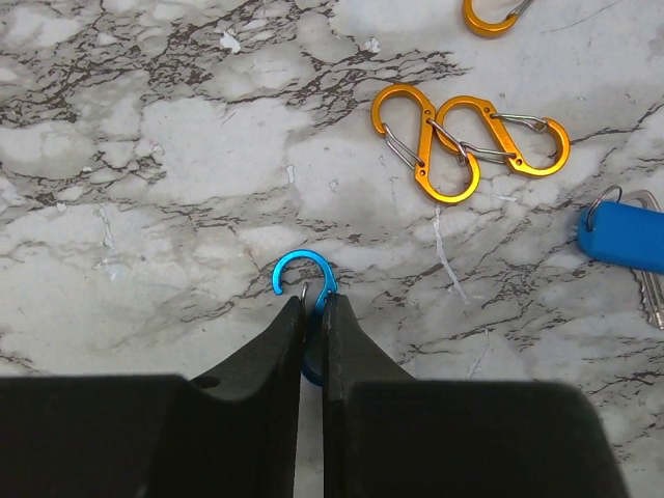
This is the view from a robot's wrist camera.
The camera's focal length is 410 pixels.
**distance camera pixel (554, 208)**
15.4 centimetres

**So how far away from us is pixel (321, 296) in this picture?**
15.1 centimetres

**i need the depth for pixel (92, 198)**
15.6 centimetres

